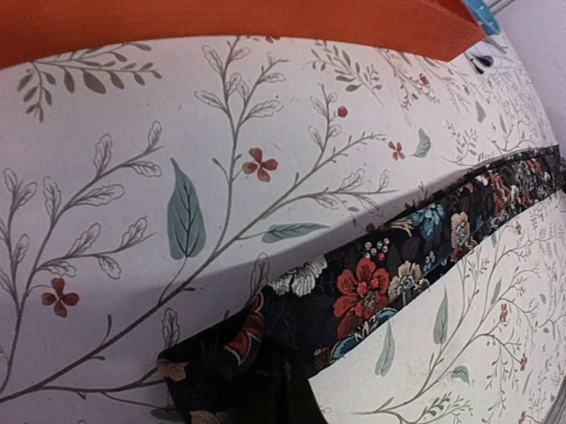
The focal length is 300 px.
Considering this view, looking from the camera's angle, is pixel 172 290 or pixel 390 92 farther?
pixel 390 92

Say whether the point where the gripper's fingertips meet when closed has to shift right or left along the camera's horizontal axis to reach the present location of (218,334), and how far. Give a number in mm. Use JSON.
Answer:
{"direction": "left", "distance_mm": 20}

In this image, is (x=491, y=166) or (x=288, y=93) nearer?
(x=288, y=93)

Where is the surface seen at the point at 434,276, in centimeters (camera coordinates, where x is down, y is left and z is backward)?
(3.4, -7.7, -13.5)

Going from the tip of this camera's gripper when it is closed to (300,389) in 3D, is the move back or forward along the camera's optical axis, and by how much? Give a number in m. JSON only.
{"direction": "back", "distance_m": 0.026}

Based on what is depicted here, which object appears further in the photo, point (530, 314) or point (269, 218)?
point (530, 314)

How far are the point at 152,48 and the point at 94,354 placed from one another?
0.12 meters

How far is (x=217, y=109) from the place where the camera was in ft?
0.38

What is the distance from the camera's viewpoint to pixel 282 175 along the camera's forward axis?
12.0 centimetres

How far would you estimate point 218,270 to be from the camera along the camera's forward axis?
0.328ft

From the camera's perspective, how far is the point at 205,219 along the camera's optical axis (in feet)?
0.34

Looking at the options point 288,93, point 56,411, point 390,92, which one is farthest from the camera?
point 390,92

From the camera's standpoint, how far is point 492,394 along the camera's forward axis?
152 millimetres

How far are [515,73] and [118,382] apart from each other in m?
0.63

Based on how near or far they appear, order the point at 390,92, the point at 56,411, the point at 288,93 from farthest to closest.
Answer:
the point at 390,92, the point at 288,93, the point at 56,411

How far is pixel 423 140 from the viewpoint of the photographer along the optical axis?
0.17m

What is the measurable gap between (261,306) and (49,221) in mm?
76

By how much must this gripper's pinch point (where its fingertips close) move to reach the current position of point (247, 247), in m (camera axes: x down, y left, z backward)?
(-0.038, 0.012, -0.013)

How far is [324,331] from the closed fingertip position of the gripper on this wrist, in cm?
1.8

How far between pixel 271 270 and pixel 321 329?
28 mm

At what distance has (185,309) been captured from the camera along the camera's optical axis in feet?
0.30

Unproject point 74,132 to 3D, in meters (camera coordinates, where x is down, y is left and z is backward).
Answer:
(-0.027, 0.073, -0.088)

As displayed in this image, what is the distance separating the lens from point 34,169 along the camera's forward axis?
0.08 m

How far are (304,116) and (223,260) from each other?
75 mm

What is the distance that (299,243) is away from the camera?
0.12m

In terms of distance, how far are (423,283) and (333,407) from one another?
0.07 metres

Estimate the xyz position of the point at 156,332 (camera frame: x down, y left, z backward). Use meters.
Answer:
(0.040, 0.039, -0.086)
